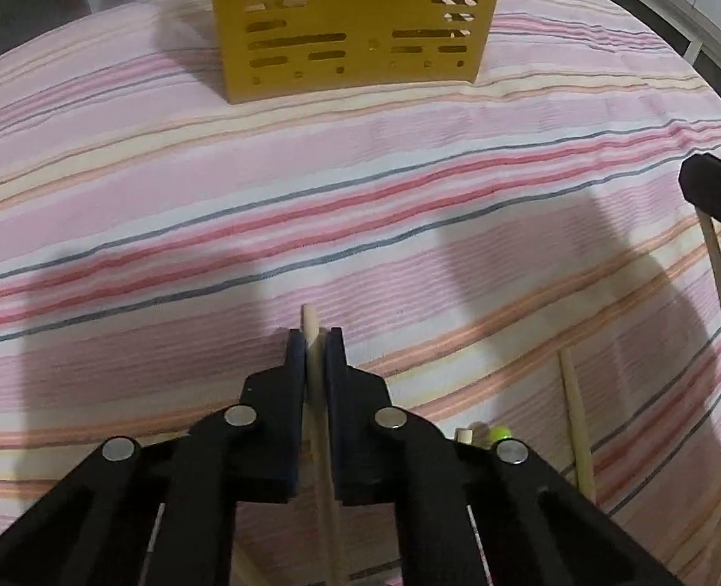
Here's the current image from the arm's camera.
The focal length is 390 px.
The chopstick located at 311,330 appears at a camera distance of 4.8 in.
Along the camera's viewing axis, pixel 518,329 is 5.4 in out.
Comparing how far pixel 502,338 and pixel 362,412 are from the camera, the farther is pixel 502,338.
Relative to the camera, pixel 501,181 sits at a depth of 6.6 in.
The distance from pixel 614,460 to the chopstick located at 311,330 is 5.0 in.
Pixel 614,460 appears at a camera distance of 4.6 in.
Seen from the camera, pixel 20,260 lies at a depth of 4.8 in.
